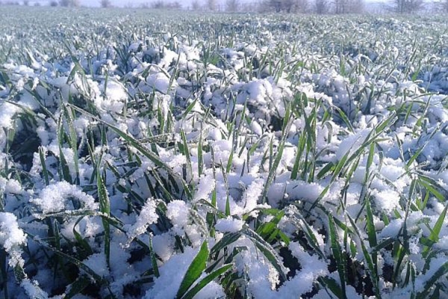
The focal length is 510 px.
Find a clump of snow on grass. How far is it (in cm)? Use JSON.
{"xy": [62, 197], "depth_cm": 40.6}
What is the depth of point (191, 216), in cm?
38.9
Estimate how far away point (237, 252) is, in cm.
38.0
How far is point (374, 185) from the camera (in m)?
0.457
